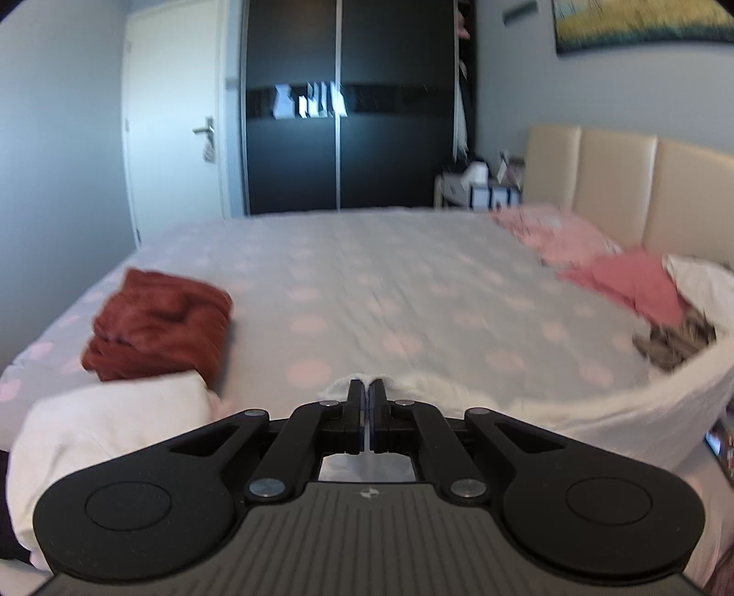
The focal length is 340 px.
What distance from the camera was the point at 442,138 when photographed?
243.7 cm

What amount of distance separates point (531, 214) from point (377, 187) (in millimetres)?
1426

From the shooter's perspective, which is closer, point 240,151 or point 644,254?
point 644,254

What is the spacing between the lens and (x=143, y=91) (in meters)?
1.801

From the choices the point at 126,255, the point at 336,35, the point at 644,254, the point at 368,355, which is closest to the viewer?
the point at 368,355

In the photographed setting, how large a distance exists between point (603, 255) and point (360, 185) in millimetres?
1899

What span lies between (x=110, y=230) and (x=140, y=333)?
226.2cm

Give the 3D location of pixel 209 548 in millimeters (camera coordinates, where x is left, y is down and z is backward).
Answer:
(26, 39, -41)

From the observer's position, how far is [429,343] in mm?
633

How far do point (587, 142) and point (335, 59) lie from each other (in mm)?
1841

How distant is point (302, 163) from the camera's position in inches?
94.00

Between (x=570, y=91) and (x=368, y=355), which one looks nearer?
(x=368, y=355)

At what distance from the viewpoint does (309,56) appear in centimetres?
199.8

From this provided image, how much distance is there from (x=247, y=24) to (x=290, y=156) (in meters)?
1.174

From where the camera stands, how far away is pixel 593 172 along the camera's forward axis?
1227 mm

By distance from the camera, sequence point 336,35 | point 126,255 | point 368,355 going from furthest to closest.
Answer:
point 126,255
point 336,35
point 368,355

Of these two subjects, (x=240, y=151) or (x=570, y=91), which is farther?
(x=240, y=151)

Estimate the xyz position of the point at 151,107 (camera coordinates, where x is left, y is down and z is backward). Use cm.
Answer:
(165.3, -152.2, -188.2)

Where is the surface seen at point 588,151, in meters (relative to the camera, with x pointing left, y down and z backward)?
(-1.016, -0.723, -1.227)

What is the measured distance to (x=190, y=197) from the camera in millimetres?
2287

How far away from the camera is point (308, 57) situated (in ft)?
6.561

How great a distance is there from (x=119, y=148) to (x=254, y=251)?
2012 millimetres

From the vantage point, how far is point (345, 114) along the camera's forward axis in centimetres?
226.1
